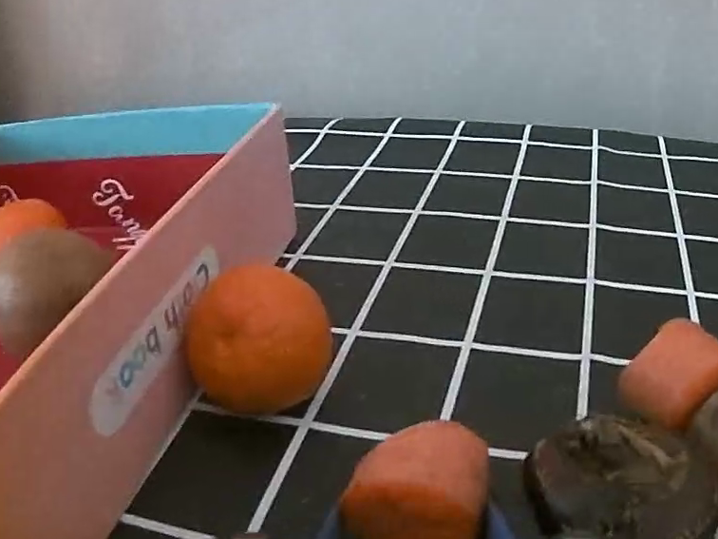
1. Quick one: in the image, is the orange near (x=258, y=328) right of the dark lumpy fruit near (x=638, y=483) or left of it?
Left.
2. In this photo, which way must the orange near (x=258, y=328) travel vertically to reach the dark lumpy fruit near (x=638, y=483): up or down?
Down.
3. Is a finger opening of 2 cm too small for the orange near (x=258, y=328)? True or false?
True.
